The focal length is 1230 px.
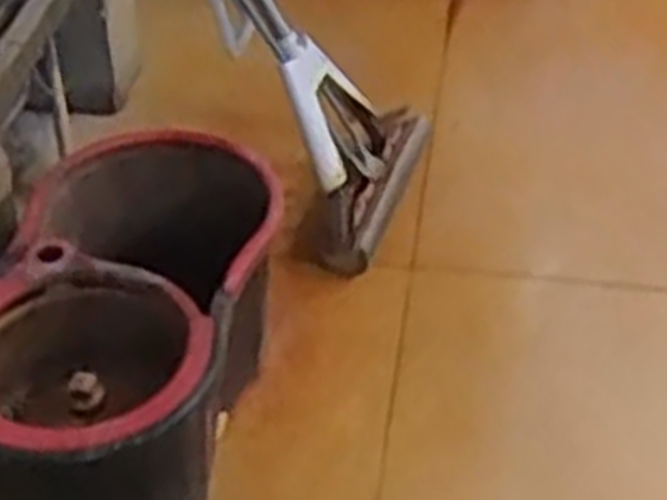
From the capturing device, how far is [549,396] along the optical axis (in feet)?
4.298

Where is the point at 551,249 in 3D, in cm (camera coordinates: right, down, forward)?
(27.6, -0.1, 154.9)

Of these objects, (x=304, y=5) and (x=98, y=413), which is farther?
(x=304, y=5)

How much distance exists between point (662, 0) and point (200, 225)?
107.8cm

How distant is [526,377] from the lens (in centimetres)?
133.0

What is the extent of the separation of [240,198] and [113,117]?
349mm

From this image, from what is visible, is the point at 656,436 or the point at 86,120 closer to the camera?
the point at 656,436

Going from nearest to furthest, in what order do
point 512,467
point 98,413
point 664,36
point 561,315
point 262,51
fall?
point 98,413, point 512,467, point 561,315, point 262,51, point 664,36

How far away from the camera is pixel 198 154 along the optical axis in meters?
1.328

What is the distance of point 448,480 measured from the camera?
1.215m

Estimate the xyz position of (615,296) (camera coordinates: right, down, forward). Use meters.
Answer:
(0.328, 0.054, 1.419)

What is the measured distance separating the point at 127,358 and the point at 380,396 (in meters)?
0.269

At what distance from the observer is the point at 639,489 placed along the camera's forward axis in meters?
1.231

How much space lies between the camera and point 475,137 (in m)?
1.638

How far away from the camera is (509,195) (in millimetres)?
1588

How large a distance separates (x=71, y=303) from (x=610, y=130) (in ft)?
2.888

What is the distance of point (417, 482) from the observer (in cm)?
121.0

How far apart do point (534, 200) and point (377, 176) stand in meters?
0.239

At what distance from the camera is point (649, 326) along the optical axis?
54.23 inches

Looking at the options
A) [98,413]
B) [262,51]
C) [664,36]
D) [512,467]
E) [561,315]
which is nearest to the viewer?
[98,413]

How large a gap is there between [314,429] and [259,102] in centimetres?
55.2

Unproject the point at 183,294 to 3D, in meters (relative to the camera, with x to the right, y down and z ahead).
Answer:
(-0.134, 0.040, 1.113)

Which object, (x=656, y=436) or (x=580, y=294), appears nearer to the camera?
(x=656, y=436)
